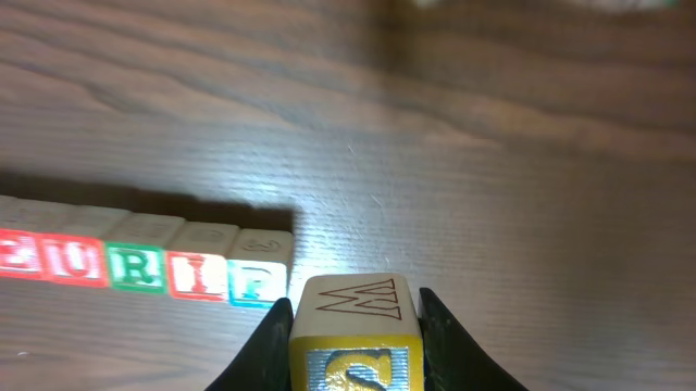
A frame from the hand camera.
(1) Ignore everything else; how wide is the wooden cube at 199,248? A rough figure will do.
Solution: 0.03 meters
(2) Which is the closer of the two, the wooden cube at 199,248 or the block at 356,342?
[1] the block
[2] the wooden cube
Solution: [1] the block
